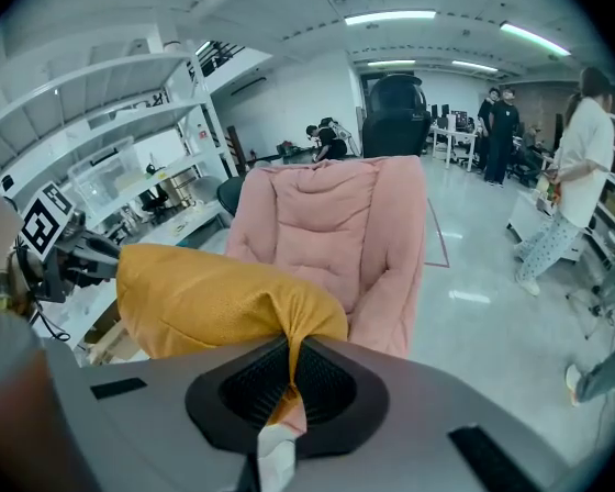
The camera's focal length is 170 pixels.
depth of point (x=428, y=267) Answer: 1123 mm
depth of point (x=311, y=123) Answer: 3729 mm
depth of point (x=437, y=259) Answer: 1166 mm
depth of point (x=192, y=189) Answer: 1164 mm
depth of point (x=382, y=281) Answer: 384 mm
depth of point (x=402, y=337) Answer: 301 mm
